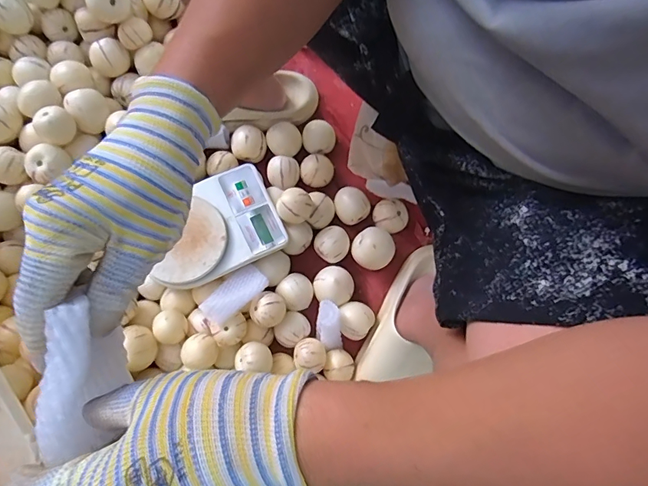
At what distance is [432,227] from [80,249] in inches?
15.10

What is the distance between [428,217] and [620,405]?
33.7cm

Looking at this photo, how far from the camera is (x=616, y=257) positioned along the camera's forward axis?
1.003 feet

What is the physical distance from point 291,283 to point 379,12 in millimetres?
410

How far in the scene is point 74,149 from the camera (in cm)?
67.3

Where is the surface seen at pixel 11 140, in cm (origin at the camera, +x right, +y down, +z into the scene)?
(-49.2, -16.1, 67.7)

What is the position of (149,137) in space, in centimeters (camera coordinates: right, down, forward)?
(-9.7, -5.9, 24.0)

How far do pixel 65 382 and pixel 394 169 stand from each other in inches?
19.82

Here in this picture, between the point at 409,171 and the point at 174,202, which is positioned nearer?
the point at 174,202

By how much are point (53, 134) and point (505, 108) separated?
2.106 ft

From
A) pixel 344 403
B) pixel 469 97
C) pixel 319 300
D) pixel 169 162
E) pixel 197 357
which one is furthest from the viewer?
pixel 319 300

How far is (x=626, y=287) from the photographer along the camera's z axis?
0.950ft

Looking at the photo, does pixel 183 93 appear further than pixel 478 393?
Yes

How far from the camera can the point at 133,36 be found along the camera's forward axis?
71.7 centimetres

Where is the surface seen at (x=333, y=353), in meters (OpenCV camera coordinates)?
(0.015, 0.177, 0.688)

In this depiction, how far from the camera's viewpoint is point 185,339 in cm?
66.2

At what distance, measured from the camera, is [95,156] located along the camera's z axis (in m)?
0.233

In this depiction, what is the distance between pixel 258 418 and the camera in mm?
195

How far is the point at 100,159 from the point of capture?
0.230 metres

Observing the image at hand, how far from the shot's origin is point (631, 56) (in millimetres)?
207

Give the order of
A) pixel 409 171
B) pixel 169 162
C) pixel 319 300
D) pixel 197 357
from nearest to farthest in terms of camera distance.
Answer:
pixel 169 162 < pixel 409 171 < pixel 197 357 < pixel 319 300

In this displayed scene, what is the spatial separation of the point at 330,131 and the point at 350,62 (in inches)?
9.15

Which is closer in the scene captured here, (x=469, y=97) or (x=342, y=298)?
(x=469, y=97)
